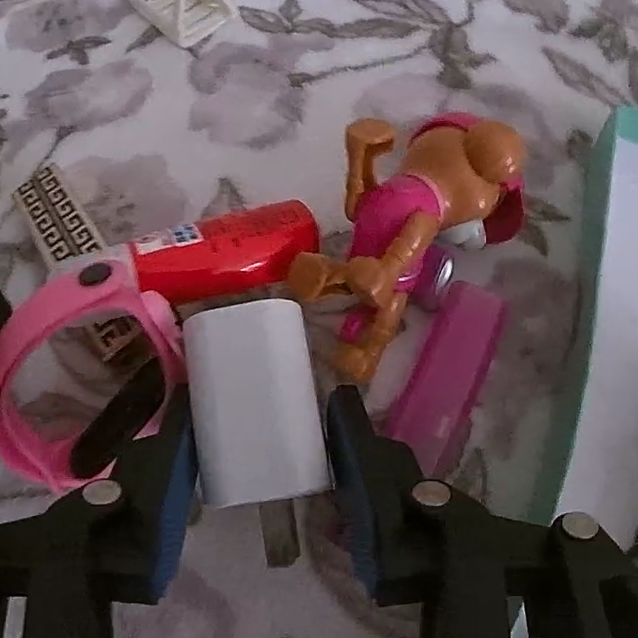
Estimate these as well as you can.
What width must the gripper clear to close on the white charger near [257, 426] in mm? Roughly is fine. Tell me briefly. The white charger near [257, 426]: about 25 mm.
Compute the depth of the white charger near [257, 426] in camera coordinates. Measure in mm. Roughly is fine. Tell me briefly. I'd say 92 mm.
